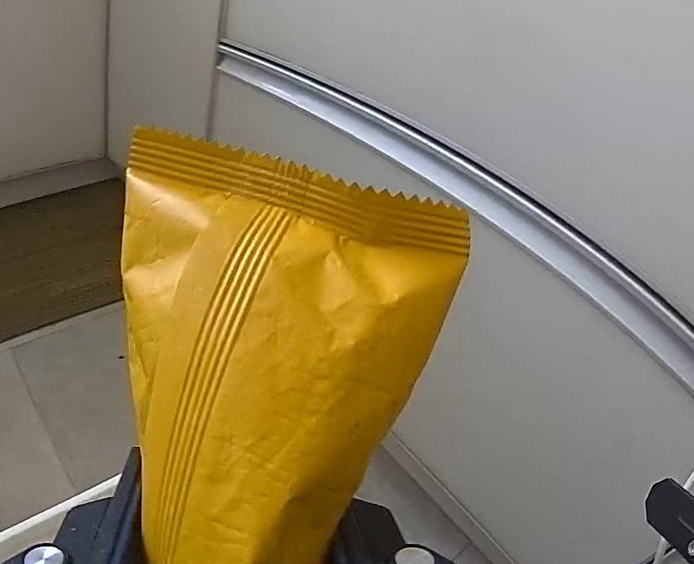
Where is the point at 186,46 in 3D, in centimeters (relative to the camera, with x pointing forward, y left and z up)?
(65.6, 21.0, 34.4)

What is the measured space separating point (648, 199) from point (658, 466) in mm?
205

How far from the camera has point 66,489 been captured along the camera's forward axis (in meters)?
0.491

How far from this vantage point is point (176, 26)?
2.148ft

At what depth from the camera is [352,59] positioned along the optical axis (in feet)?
1.543

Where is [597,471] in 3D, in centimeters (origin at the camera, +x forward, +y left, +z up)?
(39.0, -22.7, -15.3)

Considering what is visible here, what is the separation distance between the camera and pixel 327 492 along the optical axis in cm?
7.5

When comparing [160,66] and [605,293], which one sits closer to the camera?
[605,293]

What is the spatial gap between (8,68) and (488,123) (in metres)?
0.801

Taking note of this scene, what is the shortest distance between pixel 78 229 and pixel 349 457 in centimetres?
95.5

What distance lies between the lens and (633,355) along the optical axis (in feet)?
1.150

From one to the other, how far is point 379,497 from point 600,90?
515 mm

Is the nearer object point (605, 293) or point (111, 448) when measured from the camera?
point (605, 293)

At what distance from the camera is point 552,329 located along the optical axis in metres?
0.402

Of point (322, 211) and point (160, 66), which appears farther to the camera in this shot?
point (160, 66)

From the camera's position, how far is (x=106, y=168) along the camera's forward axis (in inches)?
39.54

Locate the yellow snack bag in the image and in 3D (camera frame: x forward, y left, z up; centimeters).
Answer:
(281,394), at (7.2, 0.9, -1.6)

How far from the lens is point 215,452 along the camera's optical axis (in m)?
0.074
